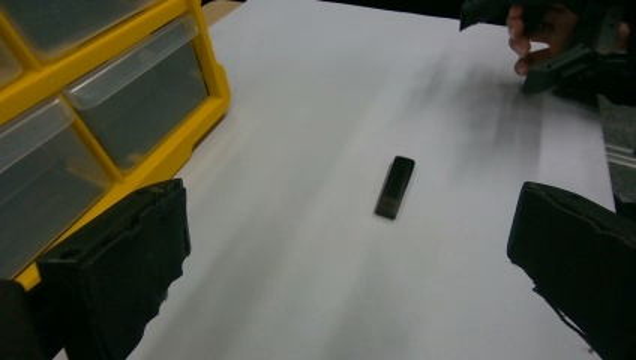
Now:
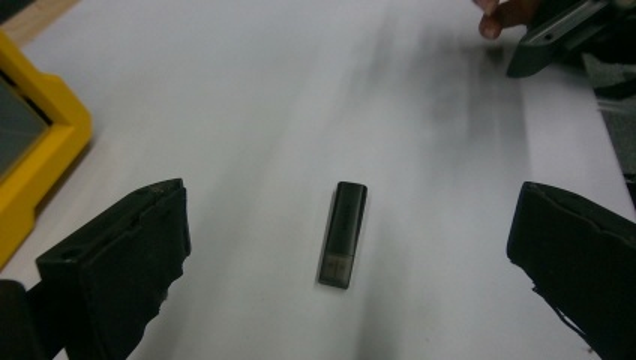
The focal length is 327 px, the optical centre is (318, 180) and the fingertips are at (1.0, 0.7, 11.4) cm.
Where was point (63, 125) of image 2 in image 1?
[216, 97]
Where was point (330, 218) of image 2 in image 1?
[387, 178]
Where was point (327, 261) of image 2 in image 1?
[383, 201]
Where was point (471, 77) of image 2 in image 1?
[504, 103]
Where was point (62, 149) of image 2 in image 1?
[211, 114]
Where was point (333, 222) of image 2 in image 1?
[389, 180]
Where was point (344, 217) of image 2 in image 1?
[397, 177]
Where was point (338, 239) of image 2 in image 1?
[392, 188]
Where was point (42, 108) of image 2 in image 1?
[208, 84]
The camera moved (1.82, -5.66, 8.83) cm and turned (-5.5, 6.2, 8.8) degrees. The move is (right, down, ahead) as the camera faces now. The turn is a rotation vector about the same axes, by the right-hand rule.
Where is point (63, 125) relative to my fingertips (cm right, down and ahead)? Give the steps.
Match in image 1: (216, 97)
Lens distortion: small
Without the rotation = (216, 97) rotated by (5.5, -6.2, -8.8) degrees = (157, 79)
Disparity in x = 157 − 63 = 94 px
Pixels from centre = 157 − 318 = -161 px
Depth = (focal length × move right − pixels from centre × move ahead) / disparity = (327 × 1.82 − (-161) × 8.83) / 94 = (595.14 − (-1421.63)) / 94 = 2016.77 / 94 = 21.5 cm
Right of the camera ≈ -16.9 cm
Down from the camera ≈ -3.7 cm
Offset = (right, down, depth) − fingertips = (-16.9, -3.7, 21.5) − (1.0, 0.7, 11.4) = (-17.9, -4.4, 10.1) cm
Between the fingers? no
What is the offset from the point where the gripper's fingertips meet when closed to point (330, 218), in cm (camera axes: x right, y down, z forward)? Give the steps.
Match in image 1: (387, 178)
Lens distortion: small
Without the rotation = (387, 178) rotated by (5.5, -6.2, -8.8) degrees = (348, 139)
Disparity in y = 139 − 218 = -79 px
Pixels from centre = 139 − 180 = -41 px
Depth = (focal length × move down − pixels from centre × move ahead) / disparity = (327 × (-5.66) − (-41) × 8.83) / (-79) = (-1850.82 − (-362.03)) / (-79) = -1488.79 / (-79) = 18.8 cm
Right of the camera = (x − centre x) × depth / focal length = (330 − 318) × 18.8 / 327 = 0.7 cm
Down from the camera = (y − centre y) × depth / focal length = (218 − 180) × 18.8 / 327 = 2.2 cm
Offset = (right, down, depth) − fingertips = (0.7, 2.2, 18.8) − (1.0, 0.7, 11.4) = (-0.3, 1.5, 7.4) cm
Between the fingers? no
